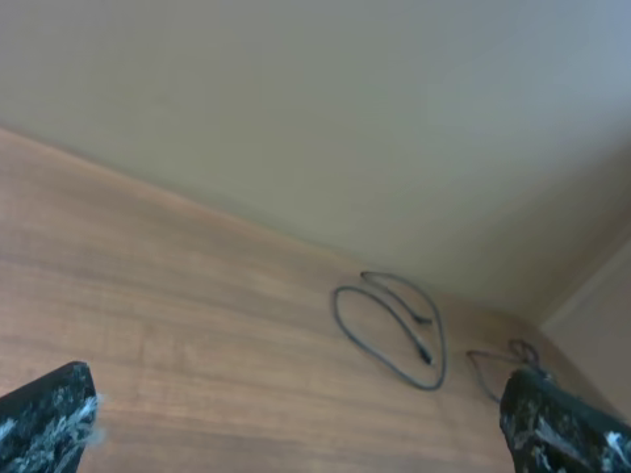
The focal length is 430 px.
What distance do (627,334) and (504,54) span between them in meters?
0.659

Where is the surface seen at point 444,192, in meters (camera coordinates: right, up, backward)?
(0.231, 0.079, -0.768)

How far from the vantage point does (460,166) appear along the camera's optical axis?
2.435ft

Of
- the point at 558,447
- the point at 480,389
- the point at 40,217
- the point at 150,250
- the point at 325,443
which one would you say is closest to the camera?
the point at 558,447

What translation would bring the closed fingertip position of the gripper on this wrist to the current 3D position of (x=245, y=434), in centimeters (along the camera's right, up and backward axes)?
(-5.5, -12.9, -25.3)

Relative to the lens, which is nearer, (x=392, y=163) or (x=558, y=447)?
(x=558, y=447)

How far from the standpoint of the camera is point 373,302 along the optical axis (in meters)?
0.679

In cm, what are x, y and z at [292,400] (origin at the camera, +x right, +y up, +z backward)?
(-2.2, -15.7, -40.9)

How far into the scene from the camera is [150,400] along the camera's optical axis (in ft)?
1.070

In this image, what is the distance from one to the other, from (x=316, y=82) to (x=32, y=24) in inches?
13.77

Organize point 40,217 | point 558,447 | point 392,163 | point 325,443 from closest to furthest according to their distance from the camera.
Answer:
point 558,447 → point 325,443 → point 40,217 → point 392,163

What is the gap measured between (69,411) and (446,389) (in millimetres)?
571

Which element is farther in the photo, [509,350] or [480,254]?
[480,254]

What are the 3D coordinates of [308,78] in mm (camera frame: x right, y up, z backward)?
(-10, 221, -594)

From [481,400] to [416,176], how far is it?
36.2cm

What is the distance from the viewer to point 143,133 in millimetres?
579

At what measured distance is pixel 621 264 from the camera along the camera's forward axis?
949 millimetres

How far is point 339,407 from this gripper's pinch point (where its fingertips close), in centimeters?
36.8

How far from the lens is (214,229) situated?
597mm

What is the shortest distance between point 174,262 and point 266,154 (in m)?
0.236

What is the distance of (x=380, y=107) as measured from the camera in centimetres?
64.4

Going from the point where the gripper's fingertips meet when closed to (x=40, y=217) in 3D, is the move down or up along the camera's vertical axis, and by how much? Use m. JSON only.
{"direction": "up", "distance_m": 0.053}

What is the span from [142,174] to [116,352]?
1.100 feet

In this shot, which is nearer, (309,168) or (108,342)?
(108,342)

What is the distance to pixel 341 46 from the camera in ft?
1.900

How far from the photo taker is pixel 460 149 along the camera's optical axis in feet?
2.369

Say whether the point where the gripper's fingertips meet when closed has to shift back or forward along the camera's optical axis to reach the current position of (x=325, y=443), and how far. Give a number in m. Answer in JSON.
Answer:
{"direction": "forward", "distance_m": 0.292}
